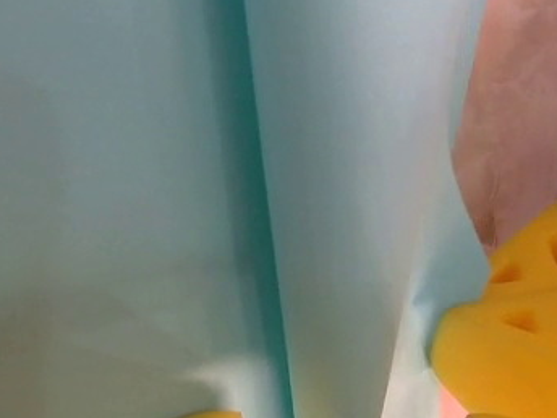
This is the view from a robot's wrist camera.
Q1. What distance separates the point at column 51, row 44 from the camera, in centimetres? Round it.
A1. ~6 cm.

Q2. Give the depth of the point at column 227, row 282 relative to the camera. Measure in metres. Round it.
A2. ~0.09 m.

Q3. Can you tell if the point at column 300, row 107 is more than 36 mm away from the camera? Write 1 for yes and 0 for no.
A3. 1

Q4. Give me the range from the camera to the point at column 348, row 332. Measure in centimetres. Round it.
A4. ~9 cm.

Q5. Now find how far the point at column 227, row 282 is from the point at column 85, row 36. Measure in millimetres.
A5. ~38 mm.

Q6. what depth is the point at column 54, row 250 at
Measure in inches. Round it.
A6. ~3 in.

